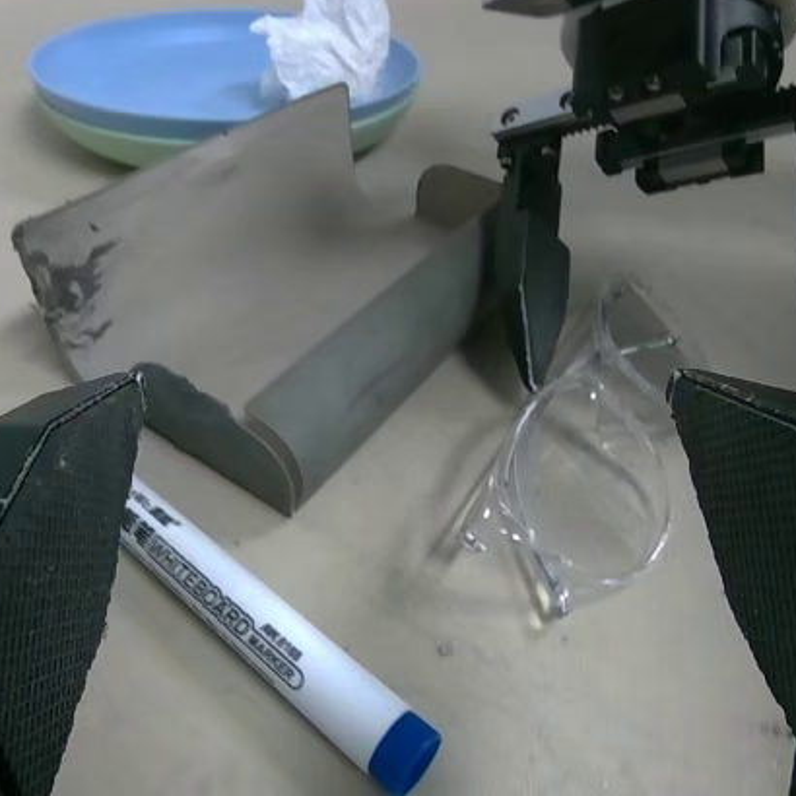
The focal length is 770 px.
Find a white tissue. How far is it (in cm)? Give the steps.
Position in the image: (334, 43)
Opposite edges: (251, 29), (389, 29)
Size in pixels = 389 - 251 = 138 px
Real size ~ 6.2 cm
Depth = focal length * real size / size in pixels = 770 * 6.2 / 138 = 34.6 cm
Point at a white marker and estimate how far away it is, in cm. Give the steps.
Position in the image: (344, 699)
Opposite edges: (247, 661), (294, 609)
Size in pixels = sqrt((294 - 247)**2 + (661 - 609)**2) = 70 px
Real size ~ 1.2 cm
Depth = focal length * real size / size in pixels = 770 * 1.2 / 70 = 13.2 cm
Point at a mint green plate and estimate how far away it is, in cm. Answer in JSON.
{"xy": [132, 150], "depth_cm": 31.1}
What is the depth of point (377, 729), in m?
0.13
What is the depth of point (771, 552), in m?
0.08
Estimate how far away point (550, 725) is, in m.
0.14
